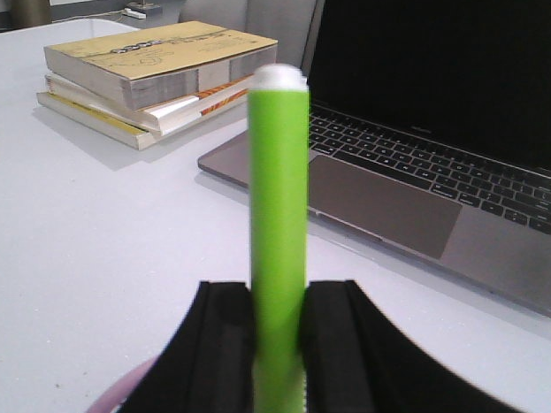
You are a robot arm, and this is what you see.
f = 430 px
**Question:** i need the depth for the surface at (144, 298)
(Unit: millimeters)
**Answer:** Approximately 269 mm.

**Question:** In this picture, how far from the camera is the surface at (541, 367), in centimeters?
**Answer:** Close to 25.8 cm.

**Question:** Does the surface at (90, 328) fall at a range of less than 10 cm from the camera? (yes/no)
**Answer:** no

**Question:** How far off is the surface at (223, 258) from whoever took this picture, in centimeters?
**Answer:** Around 30.5 cm.

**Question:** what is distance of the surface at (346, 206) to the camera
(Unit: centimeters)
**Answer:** 35.7 cm or so.

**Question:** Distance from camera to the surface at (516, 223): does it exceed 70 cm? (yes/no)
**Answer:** no

